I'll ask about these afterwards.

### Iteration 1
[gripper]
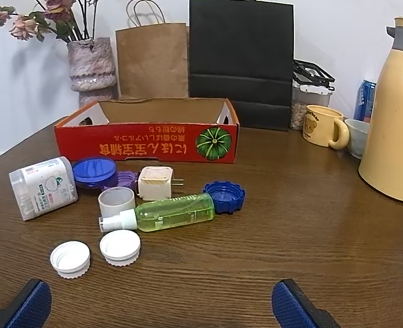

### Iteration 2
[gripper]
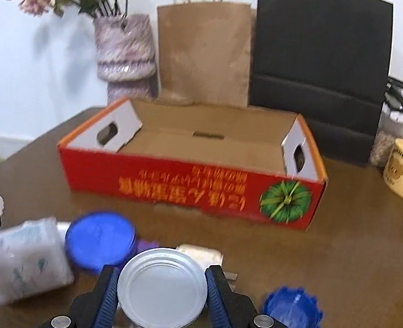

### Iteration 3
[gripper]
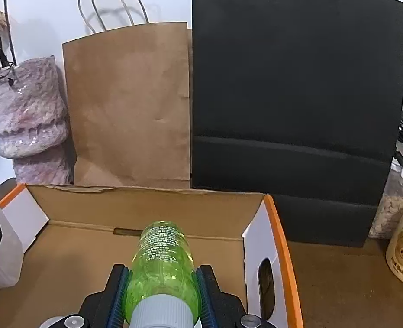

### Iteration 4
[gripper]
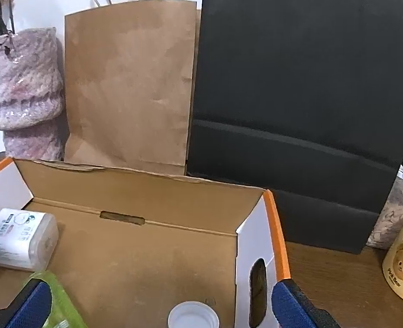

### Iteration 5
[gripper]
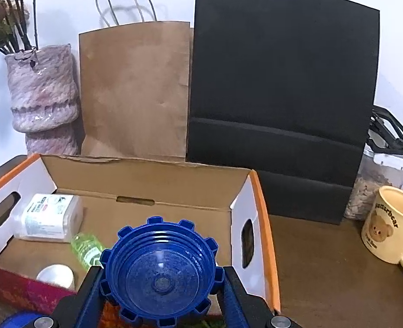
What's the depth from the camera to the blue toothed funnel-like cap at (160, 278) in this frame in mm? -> 111 millimeters
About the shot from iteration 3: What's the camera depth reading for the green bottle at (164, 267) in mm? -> 98 millimeters
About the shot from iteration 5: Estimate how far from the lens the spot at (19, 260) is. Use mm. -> 242 millimeters
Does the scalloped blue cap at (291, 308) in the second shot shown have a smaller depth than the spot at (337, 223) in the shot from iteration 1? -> Yes
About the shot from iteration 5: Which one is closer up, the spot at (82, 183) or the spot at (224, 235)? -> The spot at (224, 235)
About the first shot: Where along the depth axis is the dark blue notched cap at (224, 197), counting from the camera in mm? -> 325 millimeters
